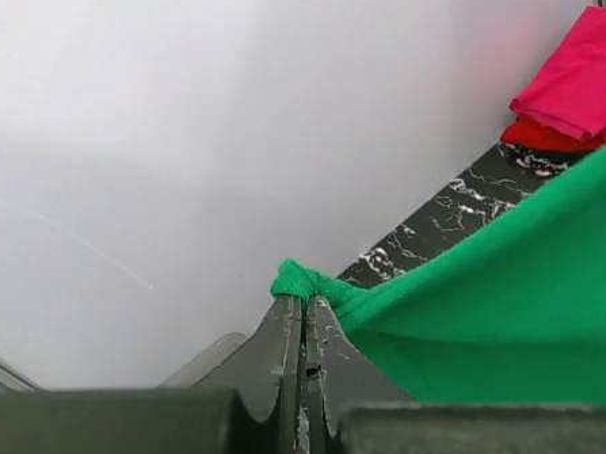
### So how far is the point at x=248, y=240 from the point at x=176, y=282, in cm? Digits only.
13.1

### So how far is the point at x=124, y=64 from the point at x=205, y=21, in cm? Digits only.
11.8

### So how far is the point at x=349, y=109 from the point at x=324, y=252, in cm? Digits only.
25.7

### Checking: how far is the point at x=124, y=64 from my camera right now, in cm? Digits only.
66.1

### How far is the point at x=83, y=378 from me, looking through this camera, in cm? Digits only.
81.9

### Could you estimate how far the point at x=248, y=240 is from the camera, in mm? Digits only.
858

